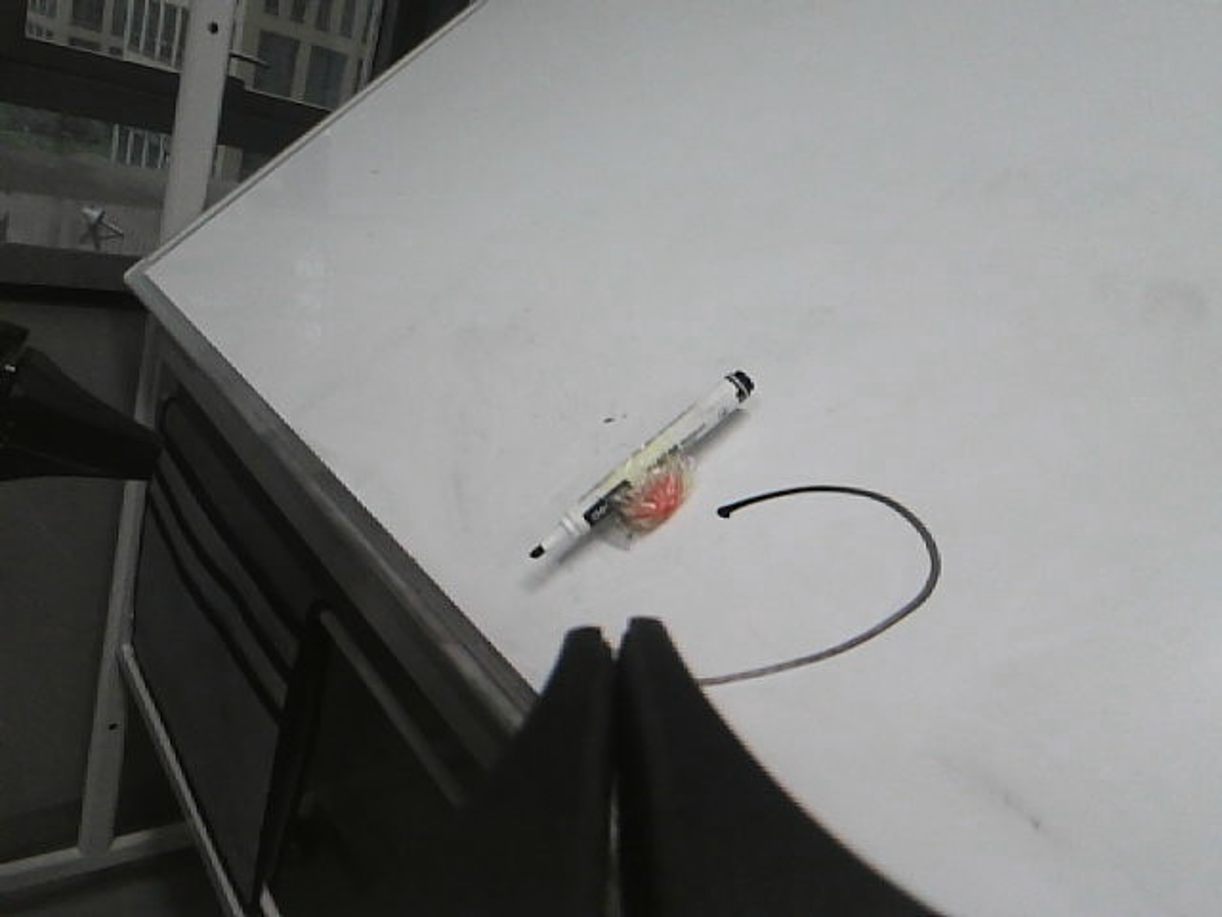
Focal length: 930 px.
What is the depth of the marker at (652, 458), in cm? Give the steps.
Real size ≈ 13.6 cm
Edges: (534, 557), (748, 378)
Size in pixels = sqrt((748 - 534)^2 + (557 - 378)^2) = 279 px
Depth = focal length * real size / size in pixels = 930 * 13.6 / 279 = 45.3 cm
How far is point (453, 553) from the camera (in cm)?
49.1
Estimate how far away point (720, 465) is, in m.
0.456
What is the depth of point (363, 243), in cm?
74.9
